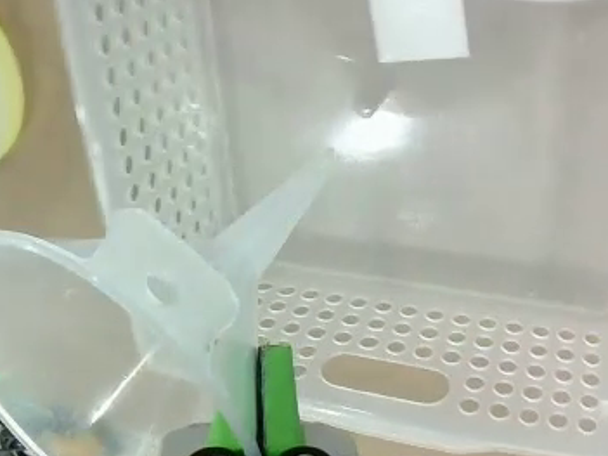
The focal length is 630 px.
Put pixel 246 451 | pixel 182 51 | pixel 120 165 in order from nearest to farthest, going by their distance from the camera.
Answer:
pixel 246 451 → pixel 120 165 → pixel 182 51

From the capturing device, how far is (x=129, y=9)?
0.217 m

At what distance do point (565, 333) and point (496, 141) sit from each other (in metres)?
0.091

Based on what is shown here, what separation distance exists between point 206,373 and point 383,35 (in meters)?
0.170

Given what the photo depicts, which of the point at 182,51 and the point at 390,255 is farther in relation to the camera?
the point at 390,255

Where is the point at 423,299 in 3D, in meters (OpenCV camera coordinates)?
(0.056, 0.033, 0.289)

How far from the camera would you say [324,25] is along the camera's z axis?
0.246 metres

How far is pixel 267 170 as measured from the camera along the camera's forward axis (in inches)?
11.43

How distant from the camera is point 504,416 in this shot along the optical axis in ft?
0.742

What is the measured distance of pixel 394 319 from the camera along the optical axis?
27.9 cm

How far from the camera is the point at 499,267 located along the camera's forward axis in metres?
0.271

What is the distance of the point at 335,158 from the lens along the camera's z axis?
0.901ft

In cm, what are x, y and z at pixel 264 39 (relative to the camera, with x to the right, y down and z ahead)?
(-1.6, -8.0, 25.8)

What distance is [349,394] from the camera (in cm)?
24.5

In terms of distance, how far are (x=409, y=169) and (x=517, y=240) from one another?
0.056m

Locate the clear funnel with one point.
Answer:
[68, 319]

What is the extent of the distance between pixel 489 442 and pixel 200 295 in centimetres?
14.3

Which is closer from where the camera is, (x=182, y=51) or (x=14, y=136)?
(x=182, y=51)
